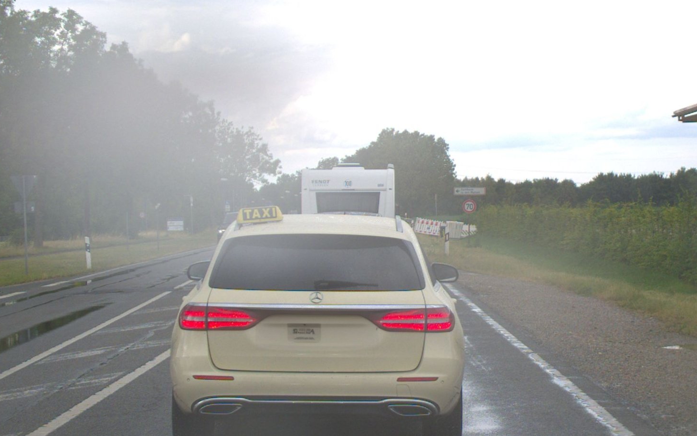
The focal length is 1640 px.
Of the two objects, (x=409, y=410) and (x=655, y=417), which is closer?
(x=409, y=410)

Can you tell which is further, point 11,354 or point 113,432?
point 11,354

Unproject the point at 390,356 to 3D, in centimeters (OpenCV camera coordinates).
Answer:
(24, 78, 935)

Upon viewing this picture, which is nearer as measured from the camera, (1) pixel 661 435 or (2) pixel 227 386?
(2) pixel 227 386

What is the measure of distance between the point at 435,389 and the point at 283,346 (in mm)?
901

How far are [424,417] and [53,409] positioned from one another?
4.18 m

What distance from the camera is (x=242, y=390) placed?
366 inches

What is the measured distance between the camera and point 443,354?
9380 millimetres

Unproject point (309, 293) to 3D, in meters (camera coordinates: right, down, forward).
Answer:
(-0.22, 0.43, 9.29)

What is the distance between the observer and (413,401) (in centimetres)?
929

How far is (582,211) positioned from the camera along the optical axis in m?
58.4

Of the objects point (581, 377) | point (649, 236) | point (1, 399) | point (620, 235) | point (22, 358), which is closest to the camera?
point (1, 399)

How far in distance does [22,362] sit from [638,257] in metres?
31.5

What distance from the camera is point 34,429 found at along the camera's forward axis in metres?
11.3

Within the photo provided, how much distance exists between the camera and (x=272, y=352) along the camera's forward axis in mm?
9369

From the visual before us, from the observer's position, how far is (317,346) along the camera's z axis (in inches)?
368

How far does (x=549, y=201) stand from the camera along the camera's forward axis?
70.1 m

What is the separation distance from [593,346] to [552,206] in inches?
1989

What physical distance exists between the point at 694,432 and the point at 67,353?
8.39m

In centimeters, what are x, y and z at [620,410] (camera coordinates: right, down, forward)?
(210, 148, 1260)

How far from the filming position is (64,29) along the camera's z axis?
76792 millimetres

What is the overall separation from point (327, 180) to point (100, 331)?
18868 millimetres

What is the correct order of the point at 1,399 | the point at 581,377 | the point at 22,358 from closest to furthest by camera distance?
the point at 1,399
the point at 581,377
the point at 22,358
